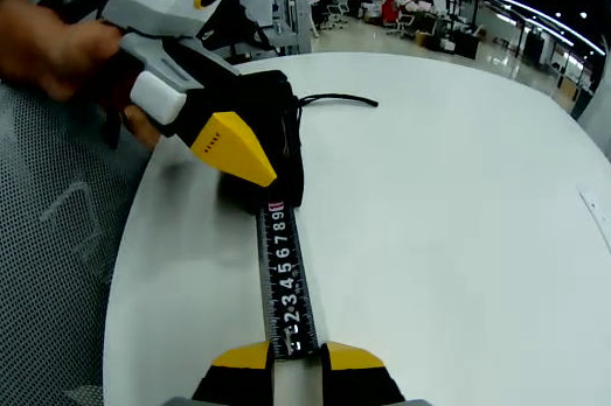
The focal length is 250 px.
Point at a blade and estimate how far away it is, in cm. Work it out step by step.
Location: (282, 272)
Opposite edges: (262, 284), (305, 276)
Apparent span = sqrt((305 - 262)**2 + (284 - 276)**2) = 44 px
Physical span ~ 2.4 cm
Distance = focal length * physical span / apparent span = 250 * 2.4 / 44 = 13.6 cm
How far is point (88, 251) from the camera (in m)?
0.164
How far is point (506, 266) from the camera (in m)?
0.140
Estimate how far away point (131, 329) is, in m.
0.132
